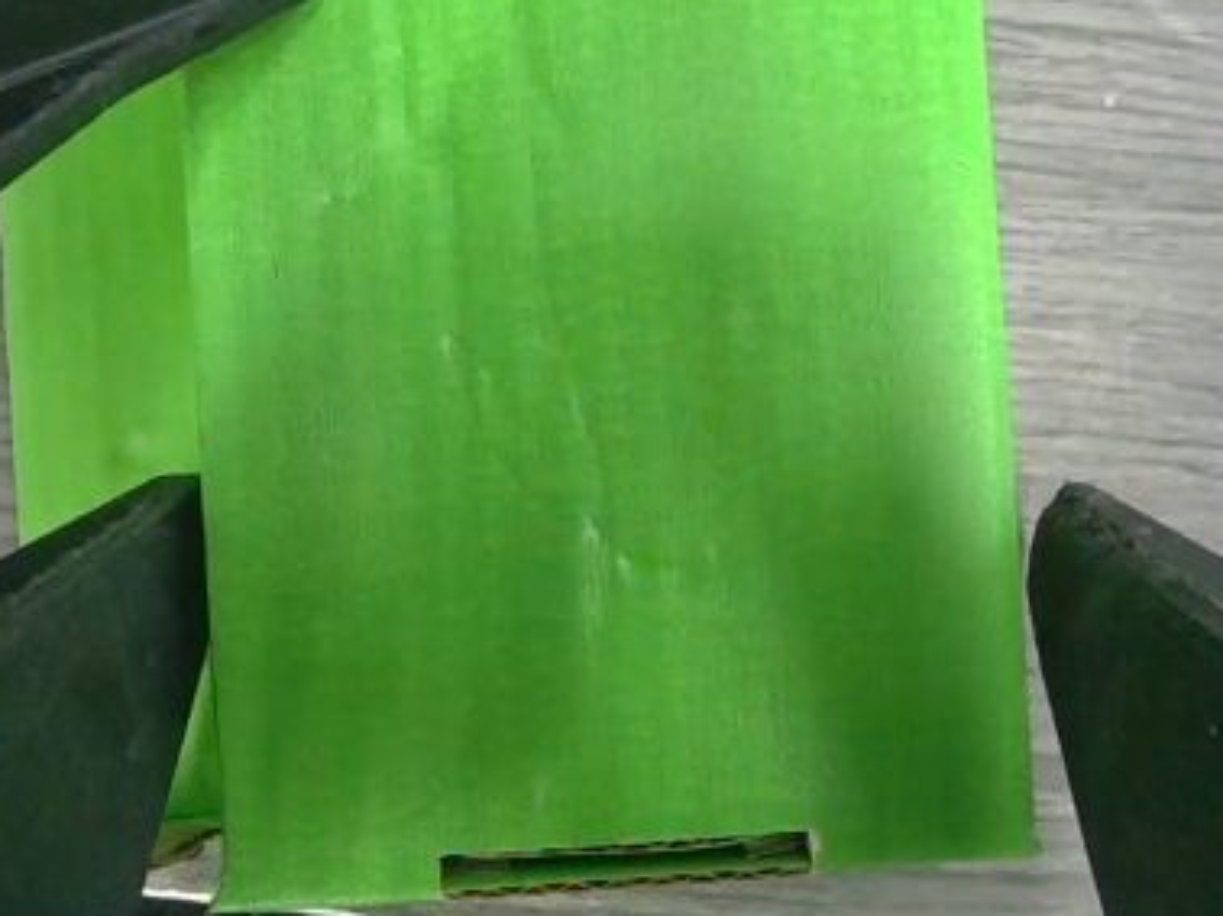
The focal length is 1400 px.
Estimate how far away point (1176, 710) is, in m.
0.111
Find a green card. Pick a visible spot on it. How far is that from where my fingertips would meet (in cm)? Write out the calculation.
Where the fingertips would meet: pixel (614, 518), depth ~ 14.9 cm
Green card: pixel (522, 267), depth ~ 13.2 cm
Ahead = object depth - fingertip depth = 13.2 - 14.9 = -1.7 cm
Right of the fingertips ~ -0.8 cm
Down from the fingertips ~ -2.6 cm
Distance = sqrt(ahead**2 + right**2 + down**2) = sqrt((-1.7)**2 + (-0.8)**2 + (-2.6)**2) = 3.2 cm
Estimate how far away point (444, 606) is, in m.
0.131
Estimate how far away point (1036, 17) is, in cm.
16.0
